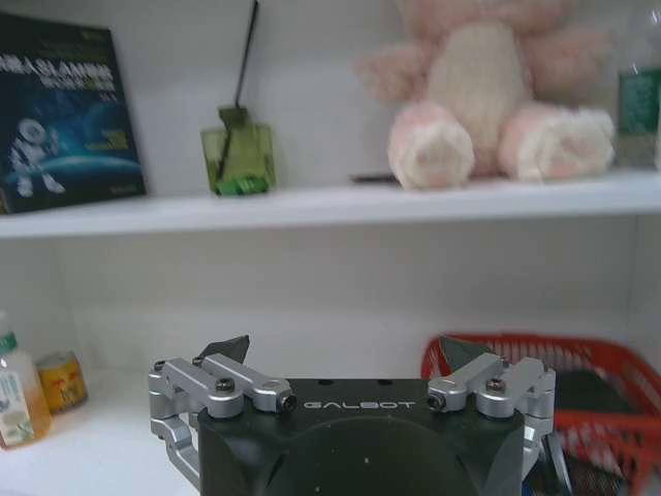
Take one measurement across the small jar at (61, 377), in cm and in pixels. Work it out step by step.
True size: about 9.8 cm
Endpoints: (54, 353), (71, 408)
Size in the image = sqrt((71 - 54)^2 + (408 - 353)^2) = 58 px
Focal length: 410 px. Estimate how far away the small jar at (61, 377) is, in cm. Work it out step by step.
Distance from the camera = focal length * true size / size in the image = 410 * 9.8 / 58 = 69.3 cm
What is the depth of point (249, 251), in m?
0.656
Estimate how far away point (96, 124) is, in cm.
60.3
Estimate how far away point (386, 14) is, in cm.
50.7
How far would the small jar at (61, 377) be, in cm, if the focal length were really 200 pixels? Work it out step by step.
Distance from the camera = focal length * true size / size in the image = 200 * 9.8 / 58 = 33.8 cm
